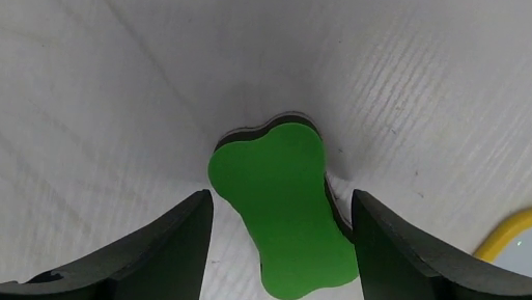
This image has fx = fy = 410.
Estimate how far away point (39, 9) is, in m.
0.137
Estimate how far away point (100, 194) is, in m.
0.164
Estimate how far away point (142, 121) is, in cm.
15.3
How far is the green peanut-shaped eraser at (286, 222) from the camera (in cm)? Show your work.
True span ≈ 7.0 cm
Edge pixels: (255, 128), (309, 292)
Span in the image = √((309 − 255)² + (292 − 128)²) = 173 px
Depth = focal length × true span / span in the image = 410 × 7.0 / 173 = 16.6 cm
